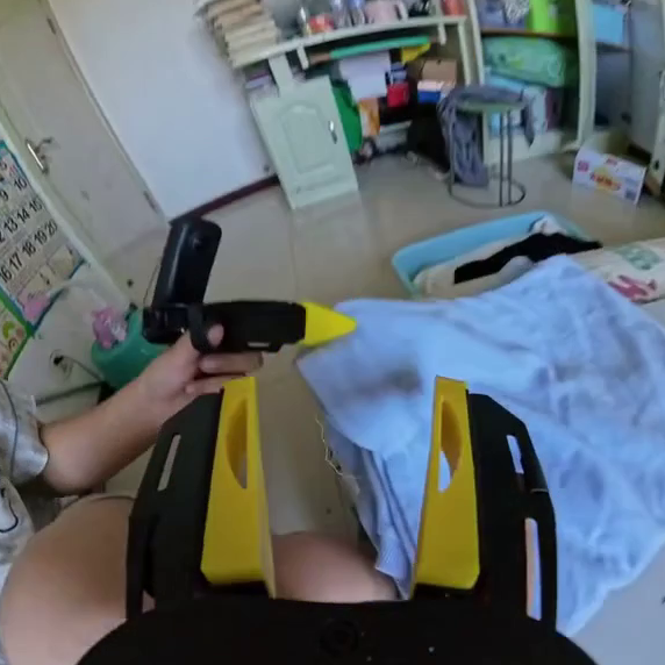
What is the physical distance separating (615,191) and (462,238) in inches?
63.71

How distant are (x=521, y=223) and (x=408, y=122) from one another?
6.028ft

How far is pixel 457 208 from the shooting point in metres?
2.034

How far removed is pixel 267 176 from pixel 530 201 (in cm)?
232.3

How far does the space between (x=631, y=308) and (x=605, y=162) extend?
2115mm

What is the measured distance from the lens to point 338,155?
7.761 feet

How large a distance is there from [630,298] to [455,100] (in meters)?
1.736

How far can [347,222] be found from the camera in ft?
7.480

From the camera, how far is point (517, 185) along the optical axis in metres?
2.064

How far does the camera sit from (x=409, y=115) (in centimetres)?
249.0

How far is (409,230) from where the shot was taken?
2.012m

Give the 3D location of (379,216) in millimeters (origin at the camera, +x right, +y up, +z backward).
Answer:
(316, 803, -2209)

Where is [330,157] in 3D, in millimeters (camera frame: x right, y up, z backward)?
(-23, 1344, -2371)

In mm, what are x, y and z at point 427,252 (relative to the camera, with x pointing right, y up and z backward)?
(391, 340, -1334)

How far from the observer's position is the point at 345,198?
2.521 m

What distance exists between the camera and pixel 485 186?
7.006ft

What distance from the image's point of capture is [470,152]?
2.050 m
